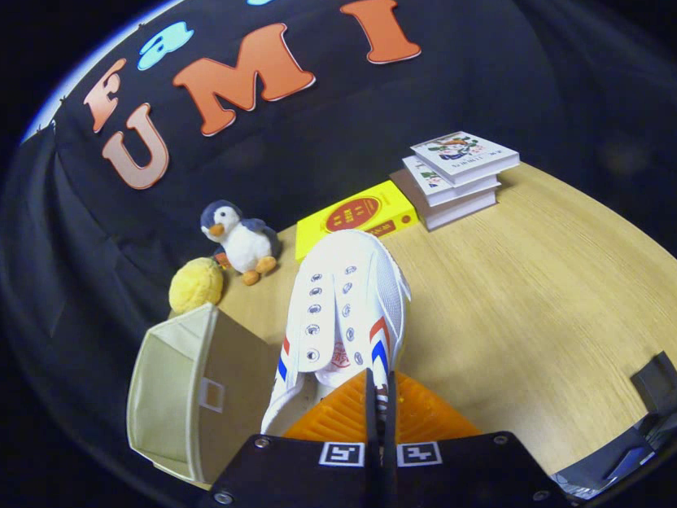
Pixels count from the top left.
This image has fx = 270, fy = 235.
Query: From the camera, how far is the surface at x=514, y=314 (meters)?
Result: 0.262
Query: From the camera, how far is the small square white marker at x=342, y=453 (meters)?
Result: 0.059
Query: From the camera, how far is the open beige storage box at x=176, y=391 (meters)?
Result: 0.332
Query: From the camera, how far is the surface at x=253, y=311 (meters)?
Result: 0.504
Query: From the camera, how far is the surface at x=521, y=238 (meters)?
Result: 0.353
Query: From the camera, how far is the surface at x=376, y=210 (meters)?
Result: 0.535
